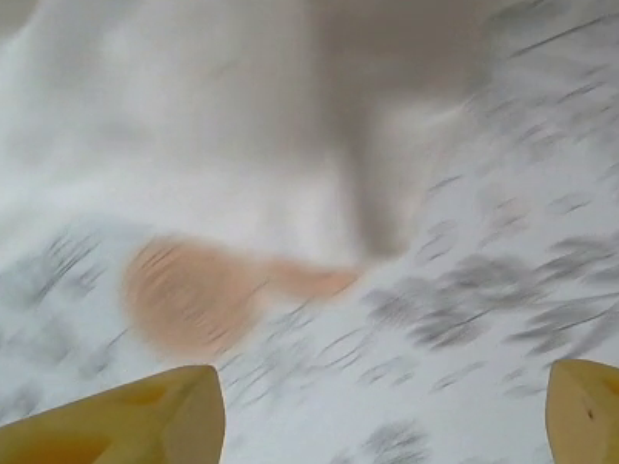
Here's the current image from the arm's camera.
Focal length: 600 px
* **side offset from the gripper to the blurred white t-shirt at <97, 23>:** 8.0 cm left
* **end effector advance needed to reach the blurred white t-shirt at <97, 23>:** 10.0 cm
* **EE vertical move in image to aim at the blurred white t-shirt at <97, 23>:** up
